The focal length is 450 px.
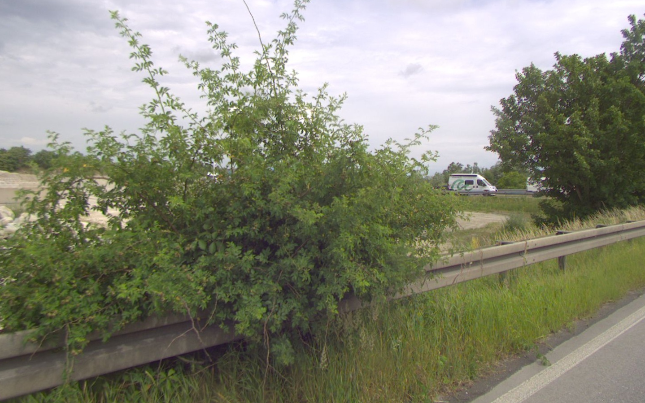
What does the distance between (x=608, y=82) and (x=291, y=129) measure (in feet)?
67.3

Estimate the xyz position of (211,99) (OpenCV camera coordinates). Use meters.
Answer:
(-0.85, -0.74, 3.32)

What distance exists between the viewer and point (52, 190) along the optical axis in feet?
8.07

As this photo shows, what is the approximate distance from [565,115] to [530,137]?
133 inches

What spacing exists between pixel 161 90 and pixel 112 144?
544 millimetres

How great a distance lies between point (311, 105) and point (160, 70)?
141 centimetres

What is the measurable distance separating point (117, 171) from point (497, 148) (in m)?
22.3

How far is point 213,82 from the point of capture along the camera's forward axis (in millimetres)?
3320

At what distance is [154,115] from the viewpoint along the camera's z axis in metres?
2.45

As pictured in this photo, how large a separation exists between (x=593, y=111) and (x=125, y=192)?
20676 millimetres

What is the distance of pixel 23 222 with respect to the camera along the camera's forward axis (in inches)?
101

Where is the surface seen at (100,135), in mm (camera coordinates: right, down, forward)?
(-1248, -358, 2451)

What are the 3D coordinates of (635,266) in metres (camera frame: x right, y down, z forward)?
(4.80, 0.96, 7.06)

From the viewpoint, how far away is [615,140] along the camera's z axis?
787 inches

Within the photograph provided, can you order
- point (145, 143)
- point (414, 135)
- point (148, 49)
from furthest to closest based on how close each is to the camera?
point (414, 135)
point (148, 49)
point (145, 143)

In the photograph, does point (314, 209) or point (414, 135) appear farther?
point (414, 135)

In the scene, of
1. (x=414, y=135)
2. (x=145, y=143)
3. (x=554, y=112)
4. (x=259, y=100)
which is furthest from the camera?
(x=554, y=112)

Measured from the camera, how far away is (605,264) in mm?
7208

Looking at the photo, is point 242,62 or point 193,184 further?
point 242,62

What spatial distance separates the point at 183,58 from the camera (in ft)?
10.5

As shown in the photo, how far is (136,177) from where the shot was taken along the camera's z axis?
252 cm

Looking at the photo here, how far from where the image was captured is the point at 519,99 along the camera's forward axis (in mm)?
21609

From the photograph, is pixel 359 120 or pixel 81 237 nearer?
pixel 81 237
